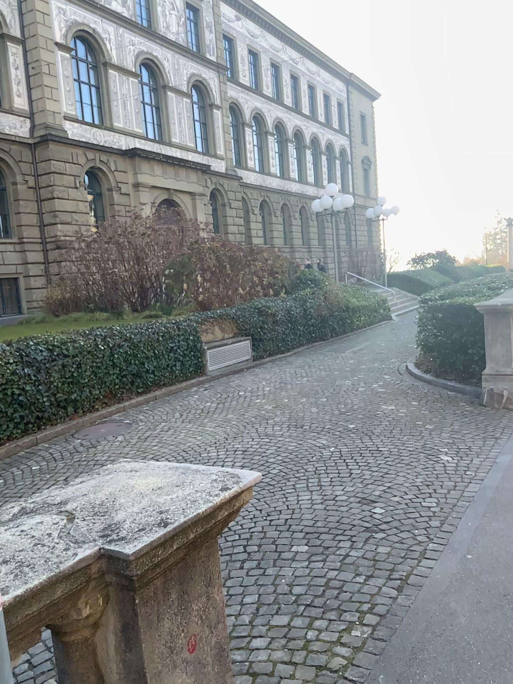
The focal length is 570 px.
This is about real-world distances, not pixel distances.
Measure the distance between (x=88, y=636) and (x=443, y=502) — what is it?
338cm

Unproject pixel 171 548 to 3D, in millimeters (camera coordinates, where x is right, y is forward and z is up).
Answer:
(-196, 1326, -496)

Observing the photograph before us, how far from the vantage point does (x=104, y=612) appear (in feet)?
4.27

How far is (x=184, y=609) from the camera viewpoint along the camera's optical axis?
1.43 metres

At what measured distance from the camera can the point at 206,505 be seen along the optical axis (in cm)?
138

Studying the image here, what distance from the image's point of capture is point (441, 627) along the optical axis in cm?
265

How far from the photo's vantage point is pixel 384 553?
3.45 metres

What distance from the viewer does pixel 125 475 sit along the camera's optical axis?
1575mm

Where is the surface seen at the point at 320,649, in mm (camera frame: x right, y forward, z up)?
(291, 2543, -1403)

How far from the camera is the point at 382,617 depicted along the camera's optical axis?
2771mm

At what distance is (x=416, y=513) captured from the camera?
13.2ft

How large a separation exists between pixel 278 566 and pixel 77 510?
2391 mm

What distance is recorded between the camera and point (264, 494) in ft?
15.6

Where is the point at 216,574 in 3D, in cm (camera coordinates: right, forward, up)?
(-11, 155, -65)
